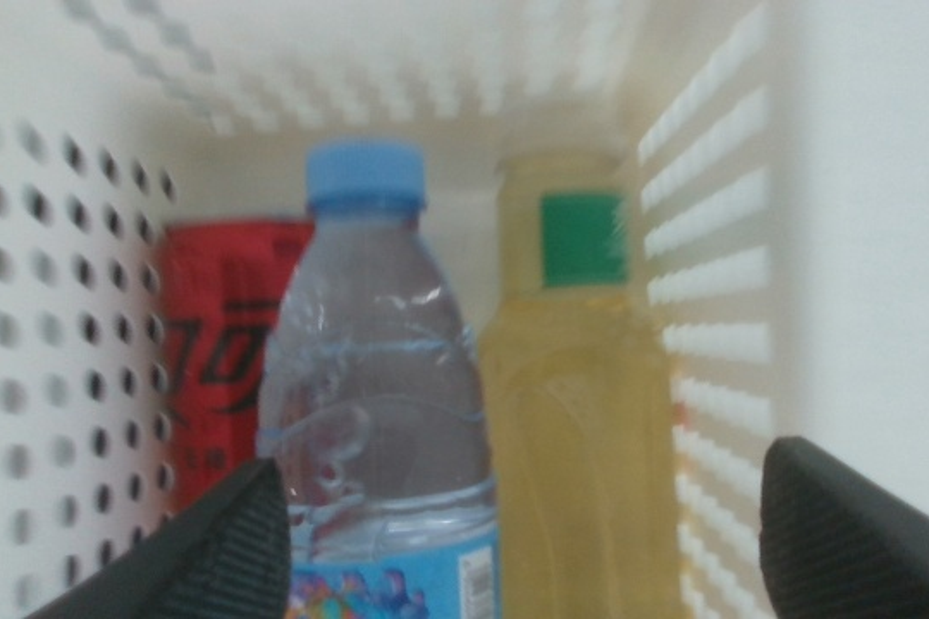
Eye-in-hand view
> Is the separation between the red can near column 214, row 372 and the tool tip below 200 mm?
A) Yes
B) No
A
